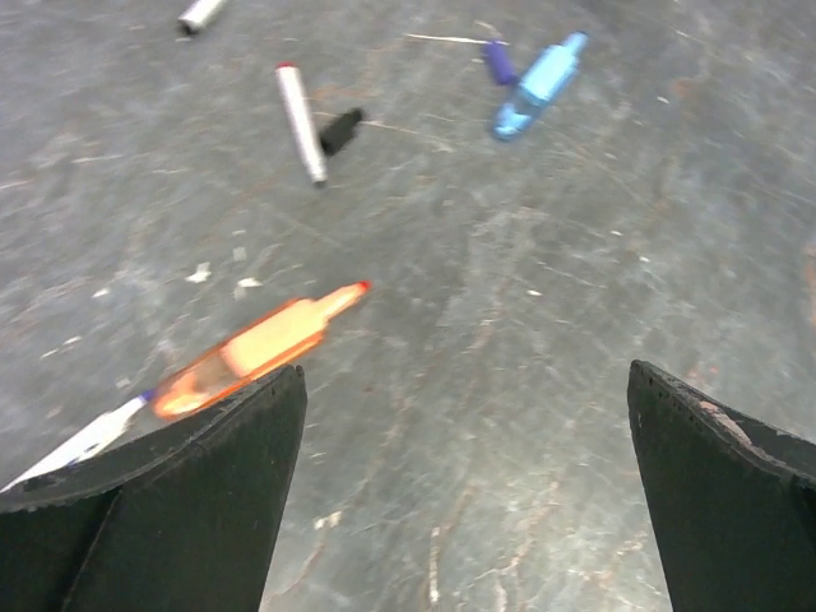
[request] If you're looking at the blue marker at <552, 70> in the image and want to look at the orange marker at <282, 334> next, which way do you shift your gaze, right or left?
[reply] Left
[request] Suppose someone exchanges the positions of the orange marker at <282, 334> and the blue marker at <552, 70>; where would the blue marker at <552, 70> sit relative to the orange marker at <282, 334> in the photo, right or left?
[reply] Left
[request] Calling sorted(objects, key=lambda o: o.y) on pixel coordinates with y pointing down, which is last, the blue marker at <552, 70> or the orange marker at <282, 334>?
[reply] The orange marker
